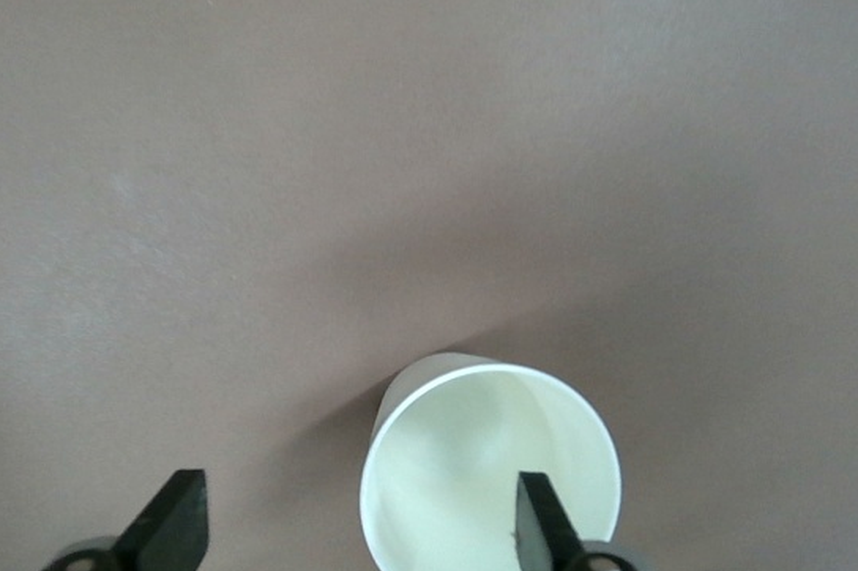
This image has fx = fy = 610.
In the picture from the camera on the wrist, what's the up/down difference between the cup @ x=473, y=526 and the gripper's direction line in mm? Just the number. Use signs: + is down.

34

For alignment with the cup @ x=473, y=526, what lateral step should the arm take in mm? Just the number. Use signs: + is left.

-38

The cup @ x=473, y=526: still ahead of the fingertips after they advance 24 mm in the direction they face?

yes

